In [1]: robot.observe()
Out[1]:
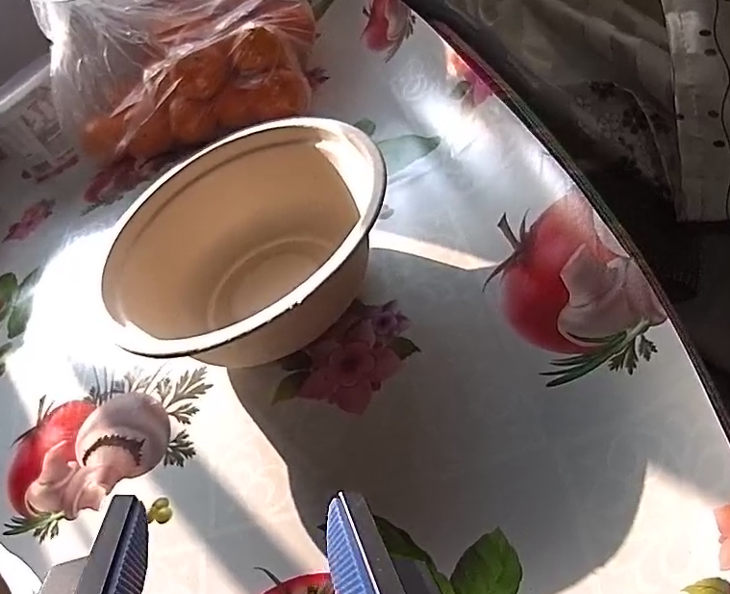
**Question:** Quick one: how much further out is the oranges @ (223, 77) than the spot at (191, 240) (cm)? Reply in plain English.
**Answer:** Measured from the camera, the oranges @ (223, 77) sit behind the spot at (191, 240) by 9.6 centimeters.

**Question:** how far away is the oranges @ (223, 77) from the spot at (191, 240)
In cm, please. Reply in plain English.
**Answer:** The vector from the spot at (191, 240) to the oranges @ (223, 77) has a length of 15.4 centimeters.

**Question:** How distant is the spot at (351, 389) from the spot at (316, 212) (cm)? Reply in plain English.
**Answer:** Measured in 3D, the distance from the spot at (316, 212) to the spot at (351, 389) is 9.1 centimeters.

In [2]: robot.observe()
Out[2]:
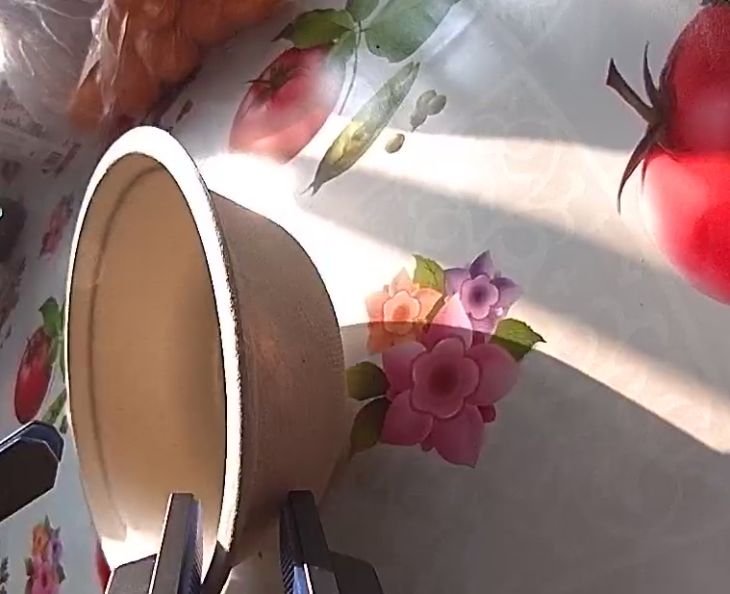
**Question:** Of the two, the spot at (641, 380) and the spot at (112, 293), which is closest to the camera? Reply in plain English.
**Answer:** For the spot at (641, 380) versus the spot at (112, 293), closer to the camera is the spot at (641, 380).

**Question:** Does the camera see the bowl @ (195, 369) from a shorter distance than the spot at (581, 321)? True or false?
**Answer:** false

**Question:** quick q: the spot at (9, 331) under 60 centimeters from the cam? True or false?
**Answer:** true

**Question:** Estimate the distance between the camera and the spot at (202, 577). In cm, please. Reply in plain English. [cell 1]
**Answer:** From where the picture was taken, the spot at (202, 577) is about 18.7 centimeters away.

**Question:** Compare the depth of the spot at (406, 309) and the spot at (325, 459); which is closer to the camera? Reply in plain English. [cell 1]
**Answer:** Between the spot at (406, 309) and the spot at (325, 459), the one that comes first in depth is the spot at (325, 459).

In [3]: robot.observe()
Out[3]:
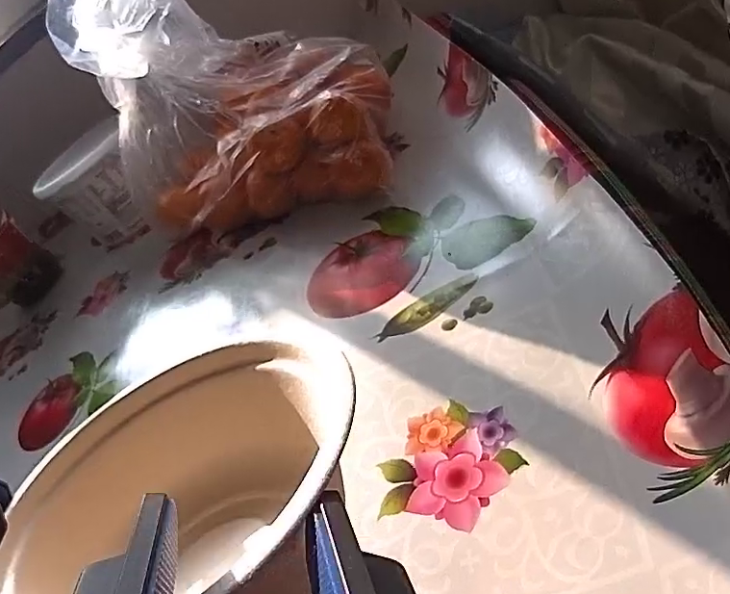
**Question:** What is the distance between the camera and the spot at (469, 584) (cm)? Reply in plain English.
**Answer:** Measured from the camera, the spot at (469, 584) is 18.6 centimeters away.

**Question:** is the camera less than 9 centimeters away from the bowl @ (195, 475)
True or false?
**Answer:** false

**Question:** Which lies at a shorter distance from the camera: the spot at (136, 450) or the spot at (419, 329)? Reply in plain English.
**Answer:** Of the spot at (136, 450) and the spot at (419, 329), nearest the camera position is the spot at (136, 450).

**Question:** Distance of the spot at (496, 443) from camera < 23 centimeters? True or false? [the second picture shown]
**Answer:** true

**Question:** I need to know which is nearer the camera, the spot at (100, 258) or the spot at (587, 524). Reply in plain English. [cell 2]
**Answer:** Of the spot at (587, 524) and the spot at (100, 258), the one nearer the lens is the spot at (587, 524).

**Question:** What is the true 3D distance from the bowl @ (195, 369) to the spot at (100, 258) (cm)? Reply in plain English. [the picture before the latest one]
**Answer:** A string stretched from the bowl @ (195, 369) to the spot at (100, 258) would measure 4.9 centimeters.

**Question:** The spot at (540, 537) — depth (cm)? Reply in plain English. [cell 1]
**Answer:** By my estimate, the spot at (540, 537) is 16.3 centimeters from the camera.

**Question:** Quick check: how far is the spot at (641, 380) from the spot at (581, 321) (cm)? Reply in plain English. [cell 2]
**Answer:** The estimated distance from the spot at (581, 321) to the spot at (641, 380) is 2.0 centimeters.

